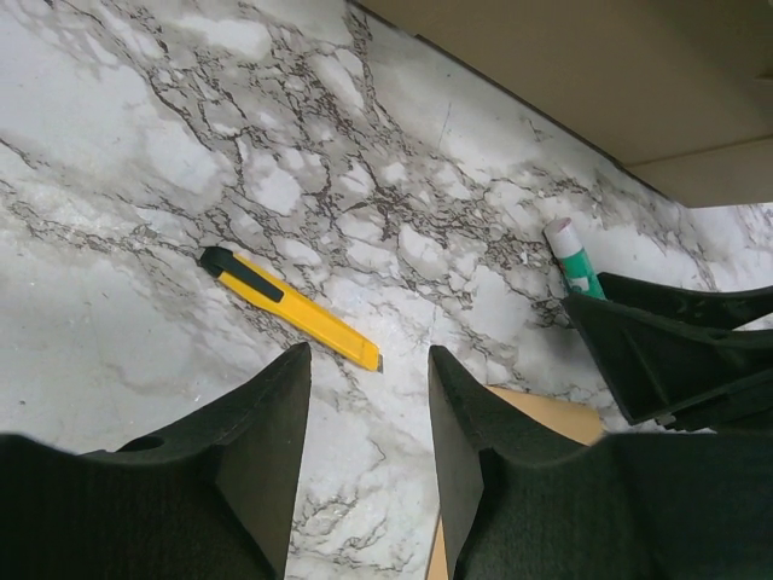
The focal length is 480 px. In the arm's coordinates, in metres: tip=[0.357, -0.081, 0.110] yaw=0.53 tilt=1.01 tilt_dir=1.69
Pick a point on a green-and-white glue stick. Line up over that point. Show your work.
Green-and-white glue stick: at (562, 236)
Going straight down, the gripper lands at: (271, 337)
Gap right in the image: about 0.200 m
Gap up in the image: about 0.062 m
Image right, in the arm's axes = (cos(yaw), sin(yaw)) = (cos(0.53), sin(0.53)) = (0.863, 0.506)
Image up, in the arm's axes = (-sin(yaw), cos(yaw)) = (-0.506, 0.863)
Move = gap right * image right + gap up * image up = 0.200 * (0.863, 0.506) + 0.062 * (-0.506, 0.863) = (0.141, 0.155) m
Target = tip + move = (0.357, -0.081) + (0.141, 0.155) = (0.498, 0.074) m
Length of the move = sqrt(0.141^2 + 0.155^2) = 0.210 m
Lined up already (within 0.02 m)? 0.210 >= 0.02, so no
